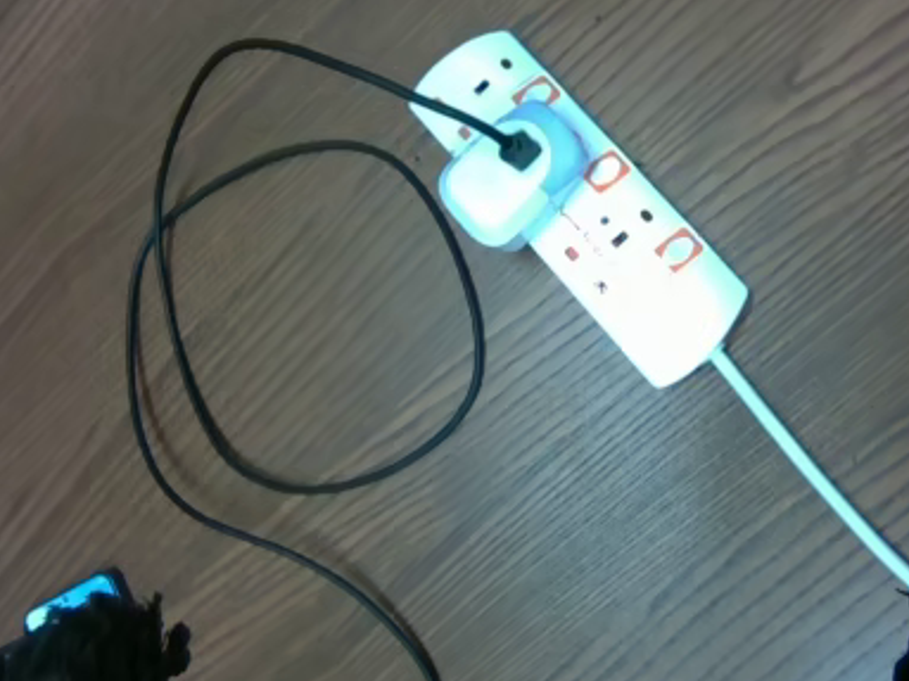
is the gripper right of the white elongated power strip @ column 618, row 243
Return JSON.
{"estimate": false}
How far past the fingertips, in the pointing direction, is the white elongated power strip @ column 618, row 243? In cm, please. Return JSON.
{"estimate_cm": 29.8}
